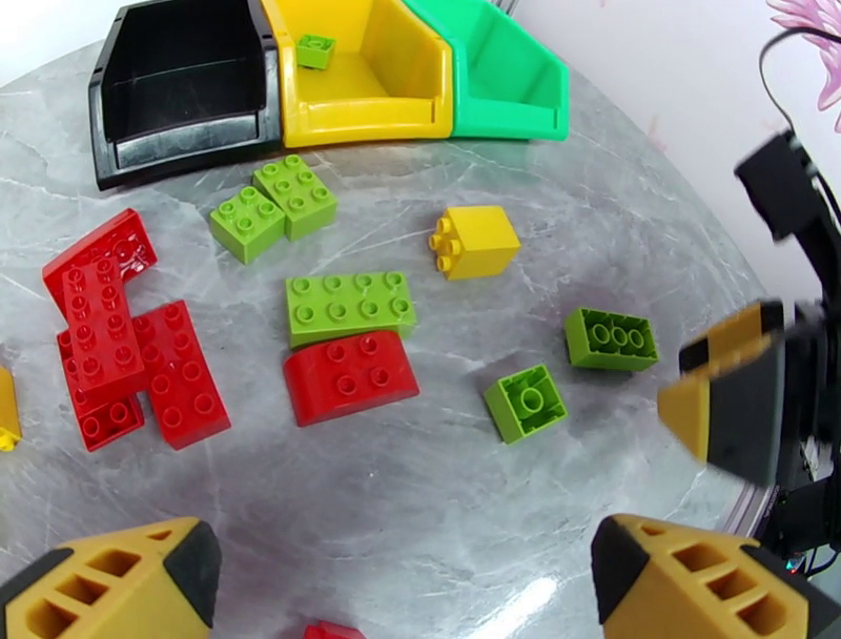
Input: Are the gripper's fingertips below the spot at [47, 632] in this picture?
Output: no
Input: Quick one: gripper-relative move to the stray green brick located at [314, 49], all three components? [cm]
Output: left by 8 cm; up by 15 cm; forward by 33 cm
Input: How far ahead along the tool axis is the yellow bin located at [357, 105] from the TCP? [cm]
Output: 24 cm
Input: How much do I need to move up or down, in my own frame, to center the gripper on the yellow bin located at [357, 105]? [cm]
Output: up by 9 cm
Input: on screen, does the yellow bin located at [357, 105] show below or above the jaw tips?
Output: above
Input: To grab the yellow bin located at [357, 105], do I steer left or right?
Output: left
